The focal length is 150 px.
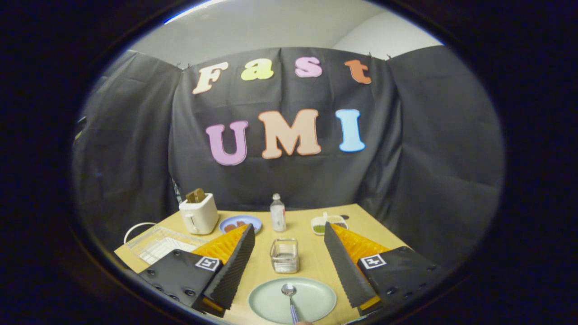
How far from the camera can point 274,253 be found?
1.259 feet

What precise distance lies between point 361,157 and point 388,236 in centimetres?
60.2

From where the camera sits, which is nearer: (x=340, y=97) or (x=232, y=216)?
(x=232, y=216)

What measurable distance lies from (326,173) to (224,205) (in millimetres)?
759

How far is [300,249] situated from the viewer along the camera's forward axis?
478 mm

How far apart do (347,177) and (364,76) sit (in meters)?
0.985

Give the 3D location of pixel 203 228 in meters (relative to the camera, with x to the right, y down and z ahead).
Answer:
(-0.402, 0.316, 0.534)

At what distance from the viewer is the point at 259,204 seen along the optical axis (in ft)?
3.202

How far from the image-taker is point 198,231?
520mm

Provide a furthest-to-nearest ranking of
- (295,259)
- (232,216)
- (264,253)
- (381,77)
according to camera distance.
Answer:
(381,77)
(232,216)
(264,253)
(295,259)

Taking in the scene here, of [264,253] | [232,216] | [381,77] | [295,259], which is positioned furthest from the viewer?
[381,77]

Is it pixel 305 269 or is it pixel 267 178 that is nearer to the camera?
pixel 305 269

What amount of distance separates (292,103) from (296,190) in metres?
0.665

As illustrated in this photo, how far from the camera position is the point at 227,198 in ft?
3.165

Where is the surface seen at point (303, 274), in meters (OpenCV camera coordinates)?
(0.036, 0.378, 0.344)

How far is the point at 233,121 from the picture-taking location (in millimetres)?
911

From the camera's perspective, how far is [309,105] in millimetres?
907

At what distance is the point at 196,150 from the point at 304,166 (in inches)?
31.38

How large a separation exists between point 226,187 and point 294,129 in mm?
640

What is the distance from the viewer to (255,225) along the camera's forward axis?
2.117 feet

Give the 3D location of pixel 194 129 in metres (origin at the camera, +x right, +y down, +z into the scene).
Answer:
(-0.729, -0.338, 0.908)

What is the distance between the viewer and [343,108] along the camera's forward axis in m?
0.920

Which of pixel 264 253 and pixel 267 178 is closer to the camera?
pixel 264 253
